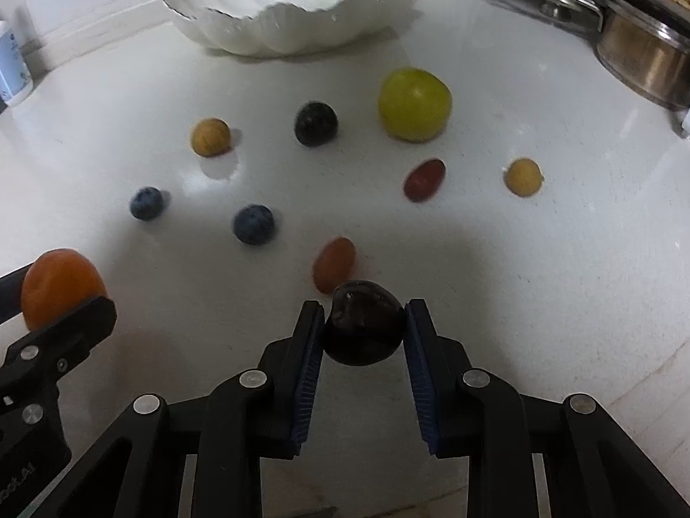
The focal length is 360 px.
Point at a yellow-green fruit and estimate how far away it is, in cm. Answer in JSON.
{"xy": [415, 102], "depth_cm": 21.1}
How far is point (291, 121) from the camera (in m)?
0.257
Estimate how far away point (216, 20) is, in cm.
24.9
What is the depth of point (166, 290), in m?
0.169
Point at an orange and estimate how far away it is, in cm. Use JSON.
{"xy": [60, 280], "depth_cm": 10.3}
